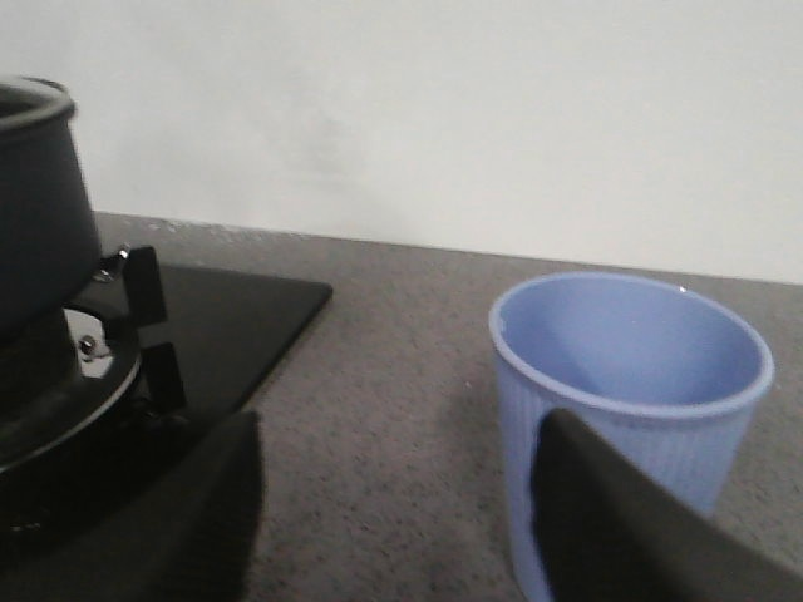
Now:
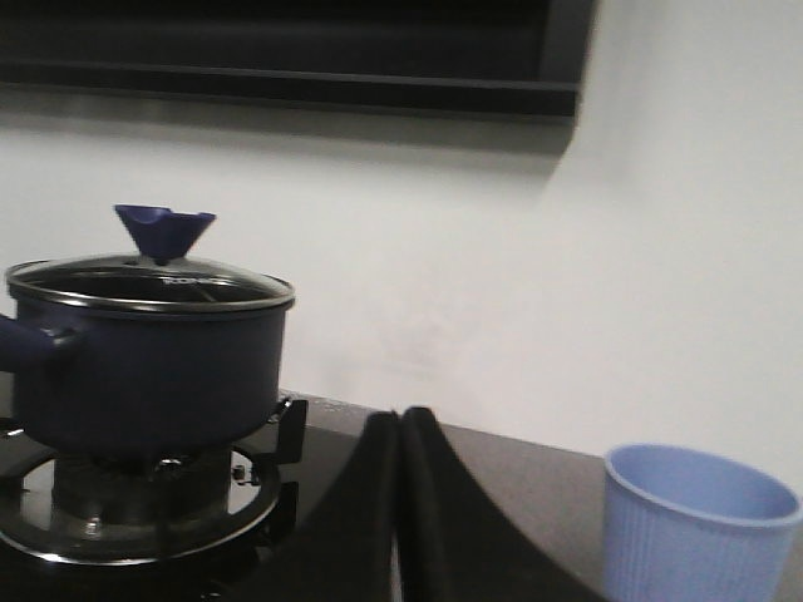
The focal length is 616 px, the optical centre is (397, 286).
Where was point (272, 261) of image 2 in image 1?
[116, 59]
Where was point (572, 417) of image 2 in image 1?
[506, 216]
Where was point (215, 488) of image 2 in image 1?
[36, 377]
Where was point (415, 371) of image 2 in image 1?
[320, 183]
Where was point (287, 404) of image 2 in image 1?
[124, 255]
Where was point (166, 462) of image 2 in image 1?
out of view
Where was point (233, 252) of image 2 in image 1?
[64, 52]
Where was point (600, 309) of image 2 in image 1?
[534, 78]
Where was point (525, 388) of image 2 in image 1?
[449, 189]
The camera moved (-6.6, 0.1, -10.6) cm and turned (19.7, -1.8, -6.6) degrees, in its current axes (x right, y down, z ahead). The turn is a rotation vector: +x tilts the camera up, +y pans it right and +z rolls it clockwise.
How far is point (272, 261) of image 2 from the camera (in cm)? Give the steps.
Match in image 1: (116, 59)
Lens distortion: small
Without the rotation = (116, 59) rotated by (-19.7, 1.8, 6.6) degrees = (171, 255)
Disparity in x = 171 − 272 = -101 px
Pixels from centre = 171 − 397 = -226 px
Depth = (focal length × move right − pixels from centre × move ahead) / disparity = (616 × (-6.6) − (-226) × (-10.6)) / (-101) = (-4065.6 − 2395.6) / (-101) = -6461.2 / (-101) = 64.0 cm
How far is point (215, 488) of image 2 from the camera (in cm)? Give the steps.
Match in image 1: (36, 377)
Lens distortion: small
Without the rotation = (36, 377) rotated by (-19.7, 1.8, 6.6) degrees = (4, 562)
Disparity in x = 4 − 215 = -211 px
Pixels from centre = 4 − 397 = -393 px
Depth = (focal length × move right − pixels from centre × move ahead) / disparity = (616 × (-6.6) − (-393) × (-10.6)) / (-211) = (-4065.6 − 4165.8) / (-211) = -8231.4 / (-211) = 39.0 cm
